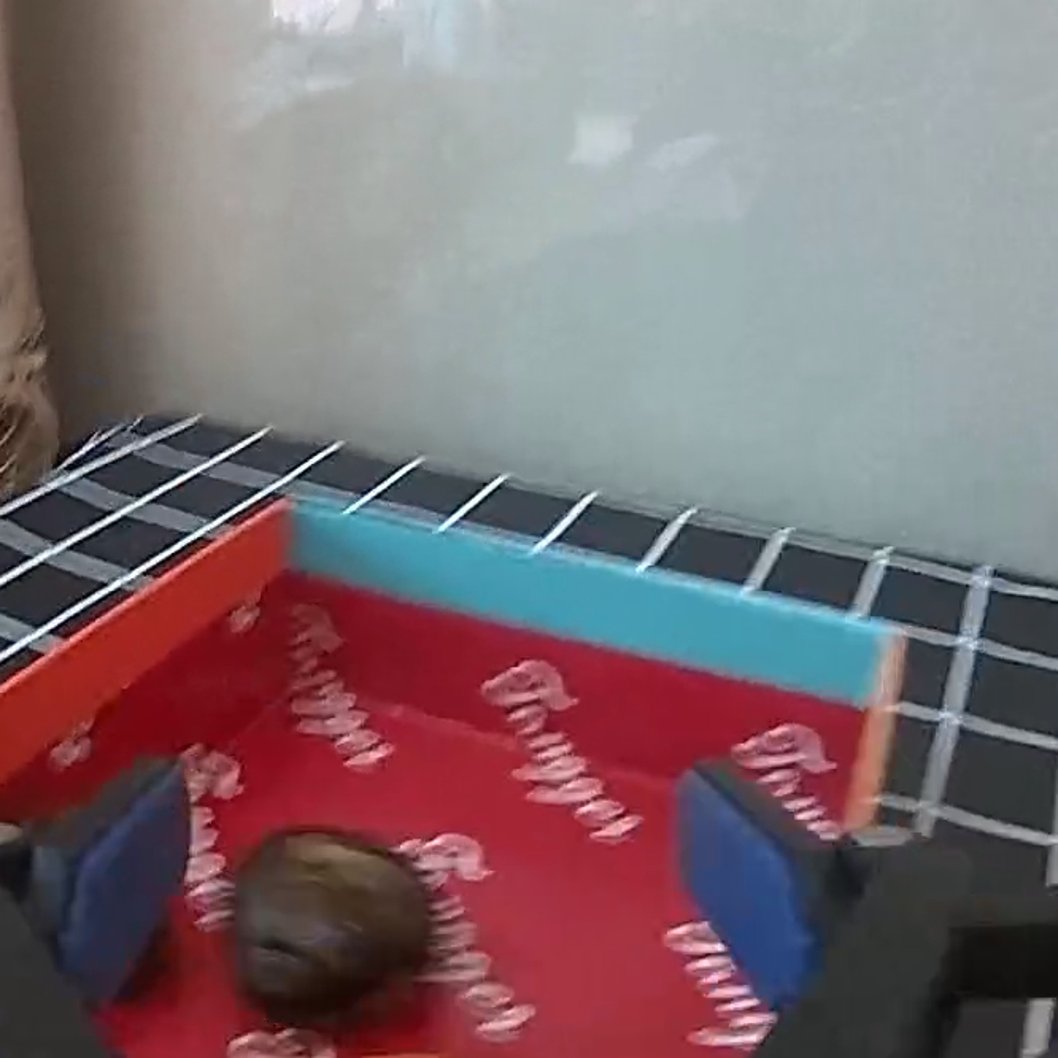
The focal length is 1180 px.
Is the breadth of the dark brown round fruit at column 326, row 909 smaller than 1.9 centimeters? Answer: No
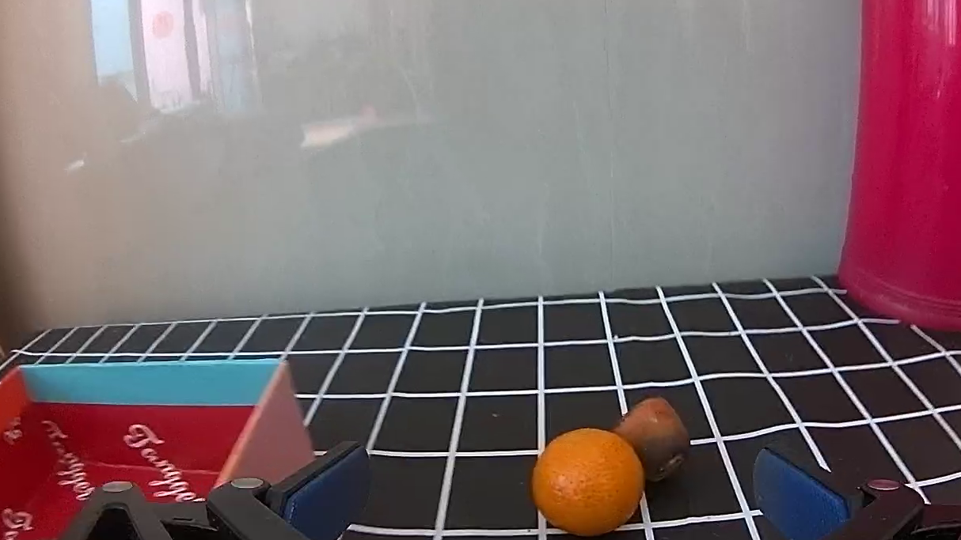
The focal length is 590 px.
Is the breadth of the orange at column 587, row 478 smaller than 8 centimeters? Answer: Yes
